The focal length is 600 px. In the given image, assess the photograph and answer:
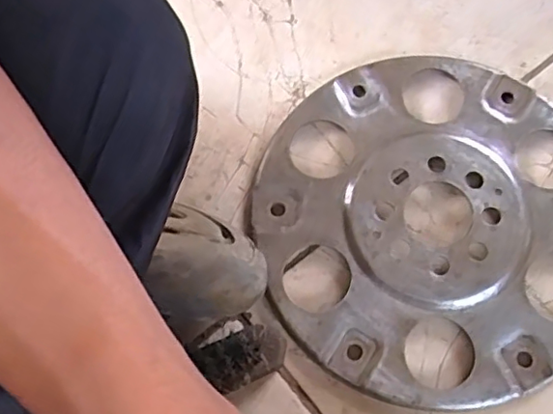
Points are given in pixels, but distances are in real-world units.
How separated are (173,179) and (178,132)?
23 millimetres

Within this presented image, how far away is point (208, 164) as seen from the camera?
46.6cm

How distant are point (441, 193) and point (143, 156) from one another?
242 mm

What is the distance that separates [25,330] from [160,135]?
0.113m

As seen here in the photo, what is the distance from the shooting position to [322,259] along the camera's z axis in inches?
17.07

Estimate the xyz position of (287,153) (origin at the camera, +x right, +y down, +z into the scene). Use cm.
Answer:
(0.9, -4.0, 45.6)

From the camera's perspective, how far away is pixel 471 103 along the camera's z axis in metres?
0.462

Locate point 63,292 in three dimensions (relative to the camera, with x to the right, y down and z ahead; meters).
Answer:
(-0.077, 0.031, 0.222)

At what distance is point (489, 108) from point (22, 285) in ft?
1.205

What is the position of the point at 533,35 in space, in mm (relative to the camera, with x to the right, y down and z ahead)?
(211, -141, 486)

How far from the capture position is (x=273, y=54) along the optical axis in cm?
49.2

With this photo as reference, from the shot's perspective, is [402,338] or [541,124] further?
[541,124]

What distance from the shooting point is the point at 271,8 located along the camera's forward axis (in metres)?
0.506

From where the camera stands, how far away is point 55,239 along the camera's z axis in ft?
0.742

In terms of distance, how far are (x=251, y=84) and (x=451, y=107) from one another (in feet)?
0.520

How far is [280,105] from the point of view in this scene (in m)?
0.478

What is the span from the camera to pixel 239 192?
45.7cm

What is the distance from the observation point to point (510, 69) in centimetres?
47.8

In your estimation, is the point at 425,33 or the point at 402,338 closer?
the point at 402,338

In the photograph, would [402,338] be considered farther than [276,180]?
No

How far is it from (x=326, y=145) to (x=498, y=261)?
154 mm
